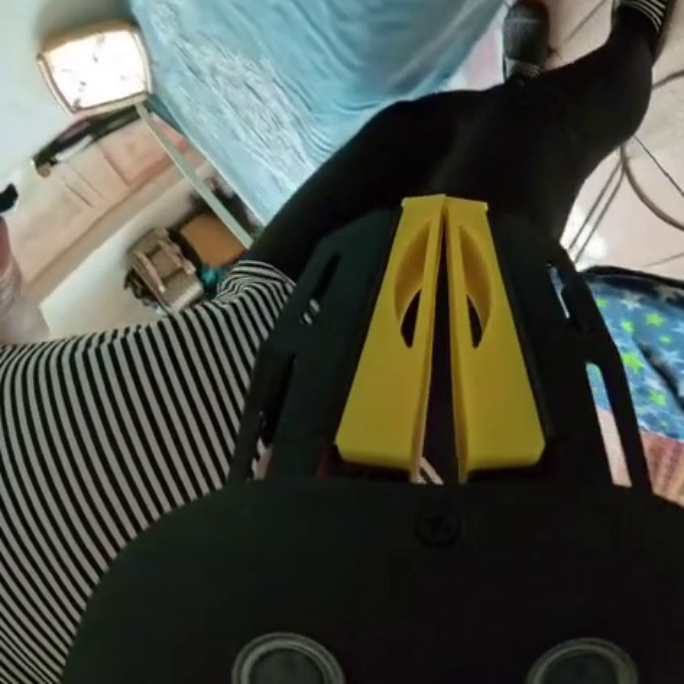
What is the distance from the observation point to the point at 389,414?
0.237 feet

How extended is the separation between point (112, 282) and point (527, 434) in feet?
12.561

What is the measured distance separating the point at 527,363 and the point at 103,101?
2.013 m

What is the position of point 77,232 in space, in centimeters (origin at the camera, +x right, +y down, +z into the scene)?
(-189.8, -61.0, 253.2)

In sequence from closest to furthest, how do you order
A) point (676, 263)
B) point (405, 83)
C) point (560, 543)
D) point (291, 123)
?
point (560, 543), point (405, 83), point (291, 123), point (676, 263)

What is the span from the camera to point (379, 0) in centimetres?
35.3

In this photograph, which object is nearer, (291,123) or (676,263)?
(291,123)

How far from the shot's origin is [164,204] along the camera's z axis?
9.538 ft

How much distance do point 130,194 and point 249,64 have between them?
7.910 ft

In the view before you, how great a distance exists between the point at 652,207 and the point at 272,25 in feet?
3.695

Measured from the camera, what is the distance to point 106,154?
6.675 ft

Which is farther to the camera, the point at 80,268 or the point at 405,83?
the point at 80,268

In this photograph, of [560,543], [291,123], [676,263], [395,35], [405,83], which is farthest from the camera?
[676,263]

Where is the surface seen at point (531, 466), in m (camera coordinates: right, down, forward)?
(0.030, 0.023, 0.064)

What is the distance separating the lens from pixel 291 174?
98.3 cm

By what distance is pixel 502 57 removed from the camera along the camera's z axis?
0.855 meters

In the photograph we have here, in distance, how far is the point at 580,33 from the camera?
64.3 cm

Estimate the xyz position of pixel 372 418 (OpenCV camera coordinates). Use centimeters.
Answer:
(0.5, 1.3, 7.2)

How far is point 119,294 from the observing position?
3569mm

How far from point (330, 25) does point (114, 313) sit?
13.243 feet

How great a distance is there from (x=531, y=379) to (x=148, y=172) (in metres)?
3.105

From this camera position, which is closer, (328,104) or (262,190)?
(328,104)

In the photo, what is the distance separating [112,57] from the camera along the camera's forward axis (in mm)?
1206
